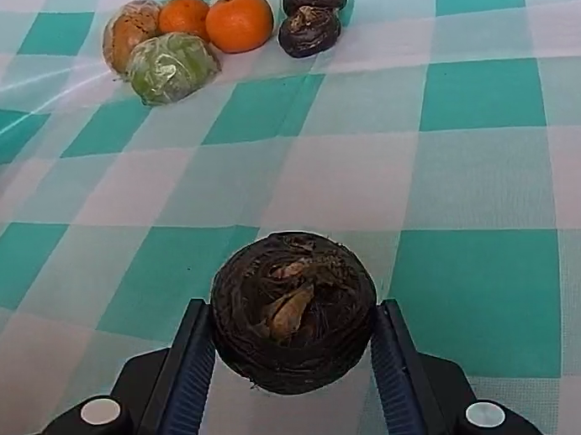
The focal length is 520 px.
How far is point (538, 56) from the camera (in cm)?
23.7
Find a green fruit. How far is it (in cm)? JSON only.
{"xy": [170, 65], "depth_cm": 31.0}
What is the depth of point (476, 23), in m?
0.279
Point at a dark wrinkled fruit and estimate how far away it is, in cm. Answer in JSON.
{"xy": [310, 31], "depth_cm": 29.6}
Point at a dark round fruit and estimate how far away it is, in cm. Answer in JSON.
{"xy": [291, 300], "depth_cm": 11.1}
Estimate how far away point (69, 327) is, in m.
0.203
